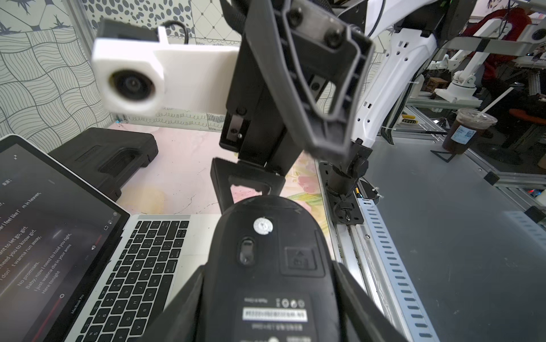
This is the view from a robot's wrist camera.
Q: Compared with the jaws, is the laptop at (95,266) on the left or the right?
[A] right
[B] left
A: B
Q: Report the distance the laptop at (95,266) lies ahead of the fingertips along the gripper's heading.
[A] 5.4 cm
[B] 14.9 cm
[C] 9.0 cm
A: B
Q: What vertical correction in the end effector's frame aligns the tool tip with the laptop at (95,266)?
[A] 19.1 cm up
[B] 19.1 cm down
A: B
